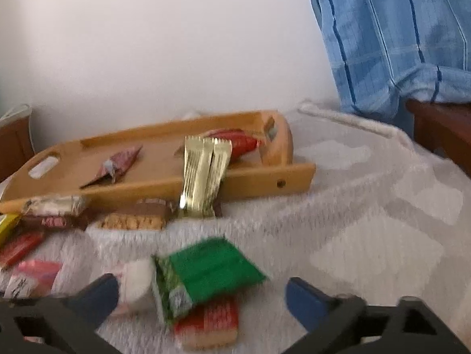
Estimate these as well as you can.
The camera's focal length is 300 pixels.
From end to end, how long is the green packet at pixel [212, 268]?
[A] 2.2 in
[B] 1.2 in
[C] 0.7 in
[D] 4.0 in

[A]

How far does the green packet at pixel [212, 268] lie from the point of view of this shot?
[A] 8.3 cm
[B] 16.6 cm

[B]

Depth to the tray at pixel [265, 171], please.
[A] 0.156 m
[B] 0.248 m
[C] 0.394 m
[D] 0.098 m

[B]

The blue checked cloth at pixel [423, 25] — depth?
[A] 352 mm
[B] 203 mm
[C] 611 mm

[A]

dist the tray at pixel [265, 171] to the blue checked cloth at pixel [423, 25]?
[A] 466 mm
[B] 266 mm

[A]

